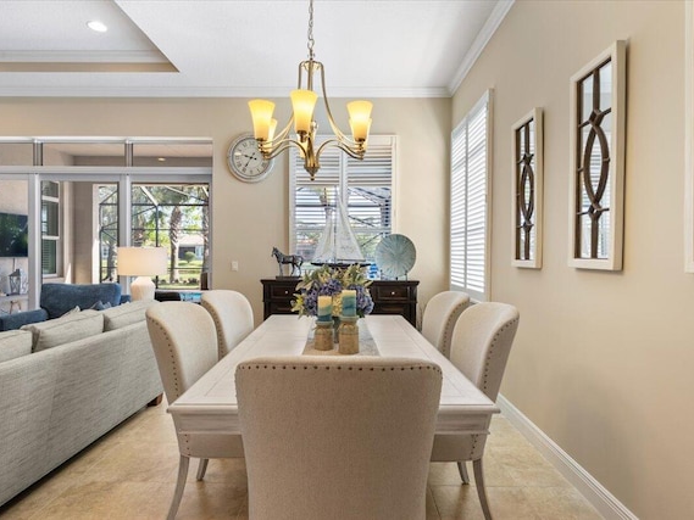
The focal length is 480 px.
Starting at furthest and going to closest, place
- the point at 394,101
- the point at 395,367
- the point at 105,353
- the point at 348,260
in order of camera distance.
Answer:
1. the point at 394,101
2. the point at 348,260
3. the point at 105,353
4. the point at 395,367

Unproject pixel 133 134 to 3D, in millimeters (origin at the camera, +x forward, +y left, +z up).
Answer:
(5079, 2258, 1329)

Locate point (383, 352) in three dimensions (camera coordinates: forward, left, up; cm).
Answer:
(208, -16, -40)

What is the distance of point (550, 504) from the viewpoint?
2135mm

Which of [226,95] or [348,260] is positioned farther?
[226,95]

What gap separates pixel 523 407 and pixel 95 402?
252cm

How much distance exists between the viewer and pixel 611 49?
1.95m

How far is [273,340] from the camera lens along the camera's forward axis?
91.8 inches

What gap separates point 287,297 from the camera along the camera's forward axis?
14.6 feet

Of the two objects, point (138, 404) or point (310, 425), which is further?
point (138, 404)

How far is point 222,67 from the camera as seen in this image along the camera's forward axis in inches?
175

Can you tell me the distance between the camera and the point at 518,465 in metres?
2.54

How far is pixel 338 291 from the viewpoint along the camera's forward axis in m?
2.06

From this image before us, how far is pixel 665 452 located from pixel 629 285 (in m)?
0.60

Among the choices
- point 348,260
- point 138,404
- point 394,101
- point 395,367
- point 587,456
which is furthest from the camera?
point 394,101

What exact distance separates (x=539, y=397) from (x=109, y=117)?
4.86 m

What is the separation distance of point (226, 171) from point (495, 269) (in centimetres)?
297

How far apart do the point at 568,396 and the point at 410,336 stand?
833 millimetres

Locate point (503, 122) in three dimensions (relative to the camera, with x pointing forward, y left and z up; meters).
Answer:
(3.41, -1.10, 0.97)

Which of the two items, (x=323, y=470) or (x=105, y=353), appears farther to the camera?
(x=105, y=353)

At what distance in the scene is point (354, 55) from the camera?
4137mm

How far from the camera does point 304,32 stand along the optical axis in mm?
3713

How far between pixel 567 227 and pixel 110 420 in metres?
2.73
